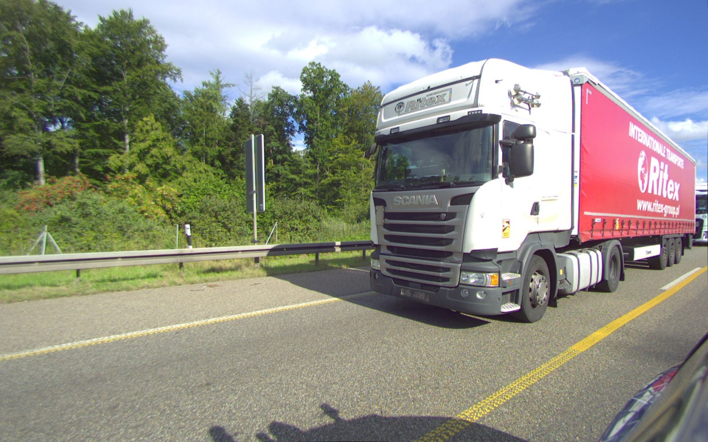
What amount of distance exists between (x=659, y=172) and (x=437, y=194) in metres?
8.96

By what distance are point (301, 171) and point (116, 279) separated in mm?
53104

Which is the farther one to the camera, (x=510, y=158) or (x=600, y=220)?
(x=600, y=220)

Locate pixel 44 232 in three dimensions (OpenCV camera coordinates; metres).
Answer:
(-11.02, 0.53, 13.23)

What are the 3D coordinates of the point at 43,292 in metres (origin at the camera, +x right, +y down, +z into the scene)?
(-5.67, 1.36, 6.78)

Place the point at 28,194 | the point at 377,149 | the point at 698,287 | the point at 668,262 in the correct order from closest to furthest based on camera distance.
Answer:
1. the point at 377,149
2. the point at 698,287
3. the point at 668,262
4. the point at 28,194

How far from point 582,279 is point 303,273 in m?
6.23

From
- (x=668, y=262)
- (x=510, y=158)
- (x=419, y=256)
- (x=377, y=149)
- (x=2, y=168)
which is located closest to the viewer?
(x=510, y=158)

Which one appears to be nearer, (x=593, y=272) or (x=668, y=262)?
(x=593, y=272)

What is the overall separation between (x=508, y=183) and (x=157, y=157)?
28.4 m

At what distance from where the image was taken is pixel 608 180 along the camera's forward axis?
714cm

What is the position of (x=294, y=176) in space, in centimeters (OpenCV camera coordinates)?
(-903, -636, 6037)

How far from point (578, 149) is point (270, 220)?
1631cm

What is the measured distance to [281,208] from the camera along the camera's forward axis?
66.6ft

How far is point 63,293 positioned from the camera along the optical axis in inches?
270

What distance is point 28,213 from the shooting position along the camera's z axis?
14823 millimetres

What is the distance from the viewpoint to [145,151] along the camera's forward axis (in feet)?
93.2

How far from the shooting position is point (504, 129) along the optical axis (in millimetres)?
4849

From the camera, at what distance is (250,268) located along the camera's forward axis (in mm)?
10011

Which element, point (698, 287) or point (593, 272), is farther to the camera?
point (698, 287)

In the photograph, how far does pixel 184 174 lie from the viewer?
29.0m

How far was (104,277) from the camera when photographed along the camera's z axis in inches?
355

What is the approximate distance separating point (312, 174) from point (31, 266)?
54.1 metres
